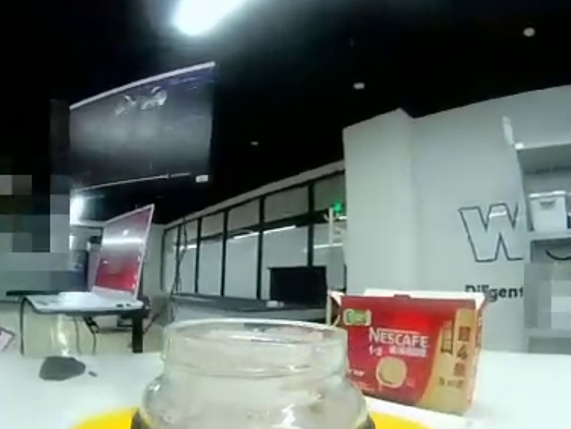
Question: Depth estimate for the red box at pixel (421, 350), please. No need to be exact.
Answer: 0.4 m

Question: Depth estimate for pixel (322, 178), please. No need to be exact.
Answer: 4.3 m

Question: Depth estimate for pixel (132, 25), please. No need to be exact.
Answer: 1.9 m

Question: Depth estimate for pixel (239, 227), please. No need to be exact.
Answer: 5.2 m

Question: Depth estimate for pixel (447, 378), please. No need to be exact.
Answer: 0.4 m

